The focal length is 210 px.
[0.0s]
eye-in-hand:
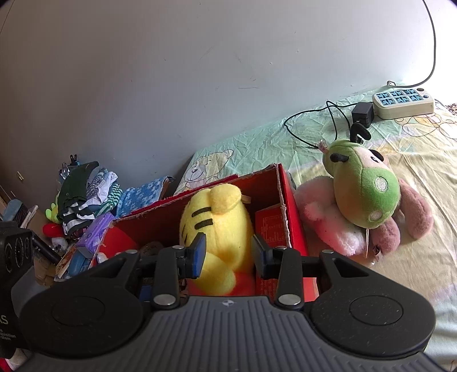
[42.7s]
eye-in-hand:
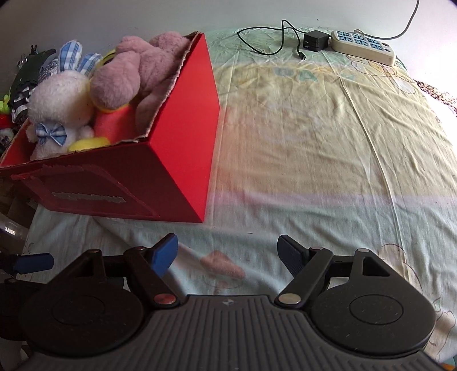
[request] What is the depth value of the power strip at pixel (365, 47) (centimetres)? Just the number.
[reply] 33.9
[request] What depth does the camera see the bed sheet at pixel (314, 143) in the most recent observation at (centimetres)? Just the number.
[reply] 25.7
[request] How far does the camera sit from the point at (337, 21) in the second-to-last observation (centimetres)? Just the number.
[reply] 39.2
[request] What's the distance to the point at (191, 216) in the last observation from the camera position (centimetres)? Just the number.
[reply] 20.9
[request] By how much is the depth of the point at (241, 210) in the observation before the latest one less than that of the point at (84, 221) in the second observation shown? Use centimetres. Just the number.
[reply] 5.1
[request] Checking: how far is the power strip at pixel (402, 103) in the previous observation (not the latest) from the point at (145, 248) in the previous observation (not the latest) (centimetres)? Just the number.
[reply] 61.8
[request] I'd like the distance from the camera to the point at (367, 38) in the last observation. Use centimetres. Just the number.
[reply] 36.5
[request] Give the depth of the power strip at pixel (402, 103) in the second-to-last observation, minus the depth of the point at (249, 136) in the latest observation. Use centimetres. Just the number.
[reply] 5.4
